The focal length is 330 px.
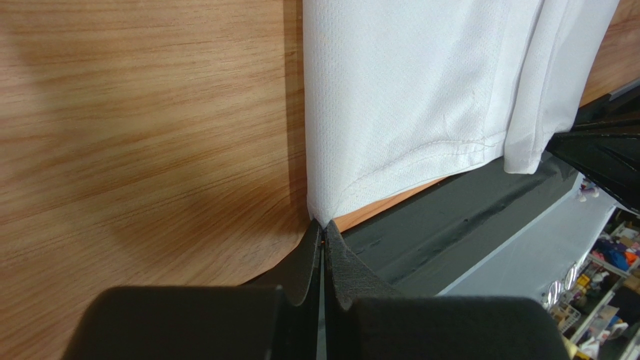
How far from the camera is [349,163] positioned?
0.139 m

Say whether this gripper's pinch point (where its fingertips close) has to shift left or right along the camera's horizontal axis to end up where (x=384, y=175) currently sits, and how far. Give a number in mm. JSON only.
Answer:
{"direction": "right", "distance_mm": 30}

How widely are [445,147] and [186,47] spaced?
5.38 inches

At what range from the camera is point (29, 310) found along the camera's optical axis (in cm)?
9.5

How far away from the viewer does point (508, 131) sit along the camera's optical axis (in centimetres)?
20.9

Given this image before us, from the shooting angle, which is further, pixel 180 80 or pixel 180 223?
pixel 180 223

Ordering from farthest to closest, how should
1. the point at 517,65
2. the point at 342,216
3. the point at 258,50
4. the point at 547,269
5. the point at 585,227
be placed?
the point at 585,227 > the point at 547,269 > the point at 517,65 > the point at 342,216 > the point at 258,50

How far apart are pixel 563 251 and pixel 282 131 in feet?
2.035

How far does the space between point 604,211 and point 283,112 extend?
739 millimetres

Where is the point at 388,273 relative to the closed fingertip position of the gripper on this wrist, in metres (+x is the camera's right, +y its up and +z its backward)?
(0.043, -0.040, -0.062)

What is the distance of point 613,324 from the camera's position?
3.037 metres

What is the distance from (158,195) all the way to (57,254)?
0.031 m

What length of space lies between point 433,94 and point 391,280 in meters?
0.124

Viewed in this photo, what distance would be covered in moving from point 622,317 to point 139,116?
4306 millimetres

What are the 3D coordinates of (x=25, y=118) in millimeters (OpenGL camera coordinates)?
(-70, 15, -75)

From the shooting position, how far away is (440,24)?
0.445 feet

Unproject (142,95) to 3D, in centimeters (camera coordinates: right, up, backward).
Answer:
(-4.9, 2.4, -8.7)

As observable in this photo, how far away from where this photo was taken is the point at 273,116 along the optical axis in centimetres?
11.3

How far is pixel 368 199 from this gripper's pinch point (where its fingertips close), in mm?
26

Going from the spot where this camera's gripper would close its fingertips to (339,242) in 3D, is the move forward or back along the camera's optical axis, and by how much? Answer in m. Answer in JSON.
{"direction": "back", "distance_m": 0.039}

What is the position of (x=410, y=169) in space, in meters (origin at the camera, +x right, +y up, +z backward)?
(0.044, 0.007, -0.166)

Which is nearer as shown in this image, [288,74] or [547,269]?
[288,74]

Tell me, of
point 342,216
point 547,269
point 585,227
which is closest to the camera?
point 342,216

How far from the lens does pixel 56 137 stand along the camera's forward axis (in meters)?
0.080

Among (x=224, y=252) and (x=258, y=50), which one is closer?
(x=258, y=50)

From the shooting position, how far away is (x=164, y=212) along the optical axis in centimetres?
10.6

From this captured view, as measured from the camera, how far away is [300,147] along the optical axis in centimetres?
12.6
